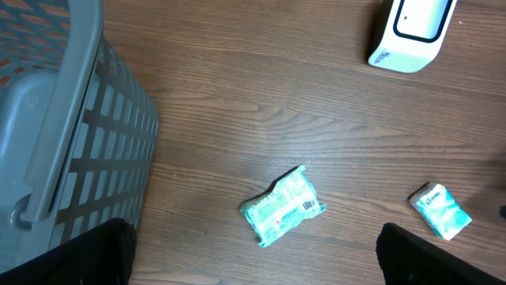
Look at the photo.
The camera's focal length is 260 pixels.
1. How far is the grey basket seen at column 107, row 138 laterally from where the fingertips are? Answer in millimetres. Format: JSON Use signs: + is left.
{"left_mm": 125}
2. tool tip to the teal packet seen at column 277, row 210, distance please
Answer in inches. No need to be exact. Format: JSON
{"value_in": 12}
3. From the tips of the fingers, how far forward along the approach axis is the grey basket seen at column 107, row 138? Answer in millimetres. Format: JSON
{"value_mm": 128}
